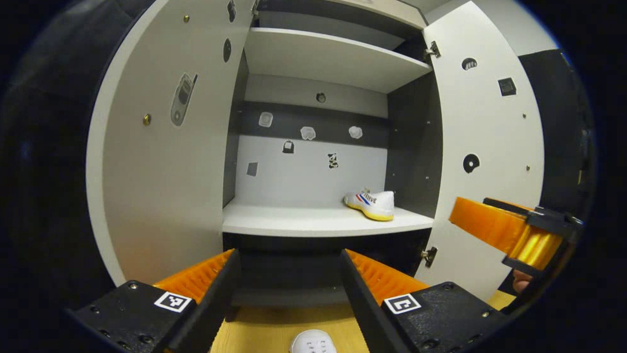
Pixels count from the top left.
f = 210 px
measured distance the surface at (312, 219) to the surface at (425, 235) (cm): 27.9
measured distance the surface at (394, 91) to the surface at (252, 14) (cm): 51.1
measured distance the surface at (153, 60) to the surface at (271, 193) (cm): 53.7
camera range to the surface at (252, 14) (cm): 26.1
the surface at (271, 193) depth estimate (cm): 58.7
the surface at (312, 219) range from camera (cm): 40.2
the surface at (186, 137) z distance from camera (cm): 14.4
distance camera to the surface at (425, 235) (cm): 41.4
